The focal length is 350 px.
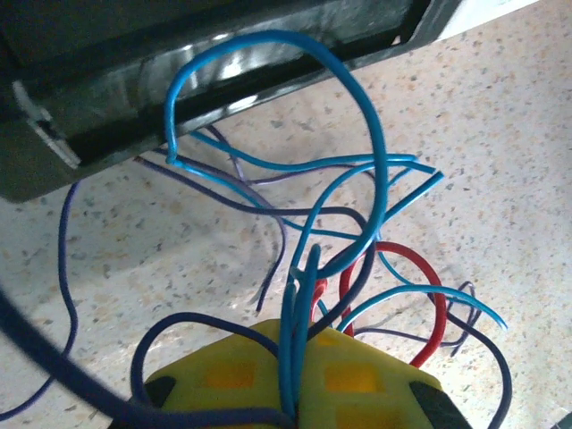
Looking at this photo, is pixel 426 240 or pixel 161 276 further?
pixel 426 240

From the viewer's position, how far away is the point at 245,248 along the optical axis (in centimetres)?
12.8

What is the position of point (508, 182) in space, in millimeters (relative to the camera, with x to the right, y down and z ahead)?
(118, -17, 182)

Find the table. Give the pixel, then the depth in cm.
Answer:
(500, 107), 16.7 cm

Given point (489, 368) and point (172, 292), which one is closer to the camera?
point (172, 292)

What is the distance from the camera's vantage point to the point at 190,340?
127 mm

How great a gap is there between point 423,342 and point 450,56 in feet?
0.459

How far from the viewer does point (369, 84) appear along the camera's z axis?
13.4cm

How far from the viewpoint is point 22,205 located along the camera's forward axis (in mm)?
97

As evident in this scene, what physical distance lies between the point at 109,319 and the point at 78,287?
1.5 centimetres

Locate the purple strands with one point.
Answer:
(63, 269)

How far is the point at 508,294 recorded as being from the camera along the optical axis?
205 millimetres

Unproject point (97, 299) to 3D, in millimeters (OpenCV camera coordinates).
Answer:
(-60, 28, 111)

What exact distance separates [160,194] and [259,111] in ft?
0.142

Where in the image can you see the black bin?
[108, 117]

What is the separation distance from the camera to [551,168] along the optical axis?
0.195 m

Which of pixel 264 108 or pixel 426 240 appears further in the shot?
pixel 426 240

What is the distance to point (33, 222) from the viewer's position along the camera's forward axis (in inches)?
3.88

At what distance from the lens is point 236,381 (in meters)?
0.070

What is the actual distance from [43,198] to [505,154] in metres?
0.199
